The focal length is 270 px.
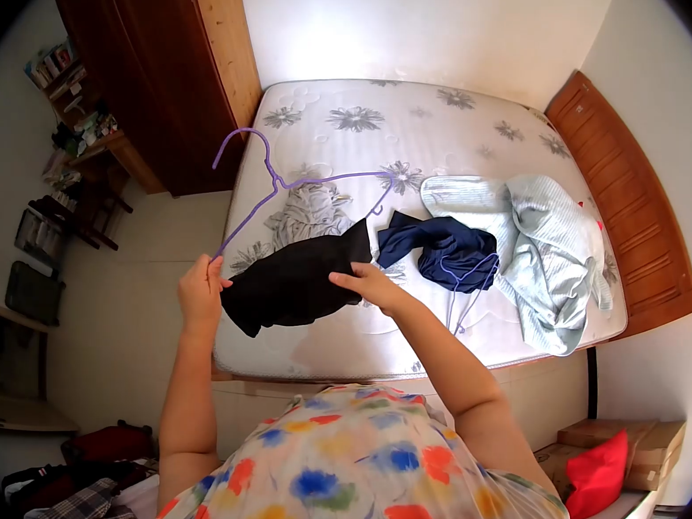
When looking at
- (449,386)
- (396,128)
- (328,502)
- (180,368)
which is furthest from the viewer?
(396,128)

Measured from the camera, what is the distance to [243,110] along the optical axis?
1335mm

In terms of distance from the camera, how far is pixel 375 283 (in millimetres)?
430

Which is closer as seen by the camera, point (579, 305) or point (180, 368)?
point (180, 368)

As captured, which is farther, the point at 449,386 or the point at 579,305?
the point at 579,305

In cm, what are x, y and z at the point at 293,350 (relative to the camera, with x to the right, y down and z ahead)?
(-18.7, 32.3, 92.1)

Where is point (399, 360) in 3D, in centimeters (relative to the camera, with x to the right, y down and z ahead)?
(19.6, 36.8, 93.0)

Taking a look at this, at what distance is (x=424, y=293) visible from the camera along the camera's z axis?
100.4cm

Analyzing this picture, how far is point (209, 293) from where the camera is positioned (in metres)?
0.346

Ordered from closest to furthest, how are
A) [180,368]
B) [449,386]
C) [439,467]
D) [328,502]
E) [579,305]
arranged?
[328,502] < [439,467] < [180,368] < [449,386] < [579,305]

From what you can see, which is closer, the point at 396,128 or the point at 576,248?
the point at 576,248

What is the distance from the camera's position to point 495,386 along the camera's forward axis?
0.320 m

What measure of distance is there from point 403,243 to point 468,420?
2.666 feet

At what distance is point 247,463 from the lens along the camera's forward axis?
0.226m

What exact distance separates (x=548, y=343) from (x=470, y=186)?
838mm

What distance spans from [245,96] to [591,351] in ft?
9.309

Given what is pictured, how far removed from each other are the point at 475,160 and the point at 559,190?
1.627 ft

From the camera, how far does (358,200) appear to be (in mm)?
1189

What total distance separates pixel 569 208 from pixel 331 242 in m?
1.183

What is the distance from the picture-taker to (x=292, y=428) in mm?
287

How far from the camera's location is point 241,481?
20.0 centimetres

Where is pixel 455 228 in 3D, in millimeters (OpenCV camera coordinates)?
(459, -133, 1073)

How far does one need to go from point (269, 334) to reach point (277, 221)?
46.6 cm
